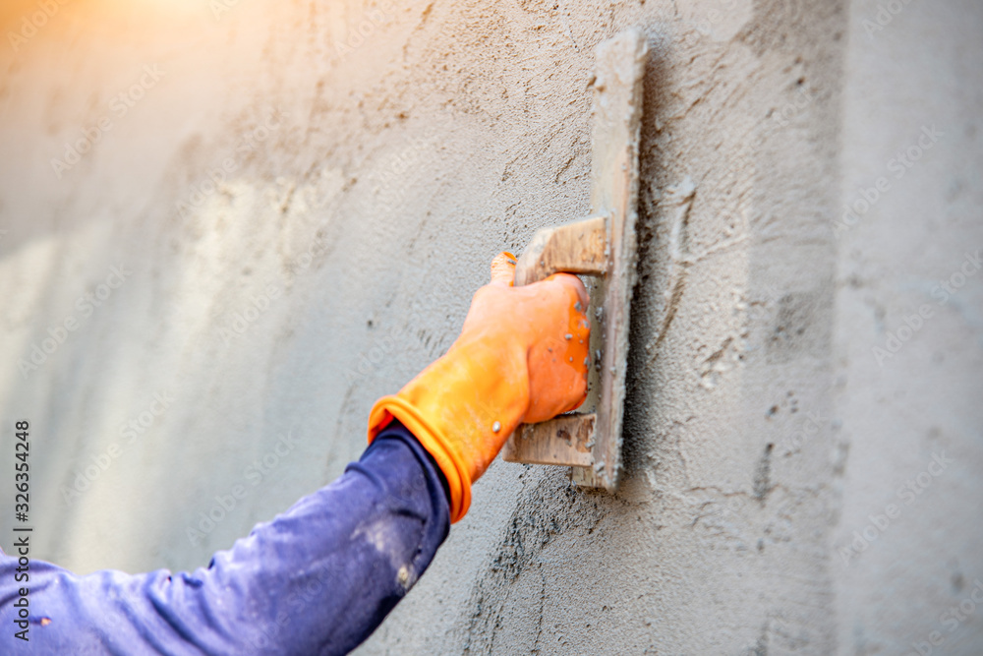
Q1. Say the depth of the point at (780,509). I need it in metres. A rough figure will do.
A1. 0.63

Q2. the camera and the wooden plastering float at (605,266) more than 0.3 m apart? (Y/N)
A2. Y.

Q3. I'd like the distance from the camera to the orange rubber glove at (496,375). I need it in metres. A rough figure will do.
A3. 0.63

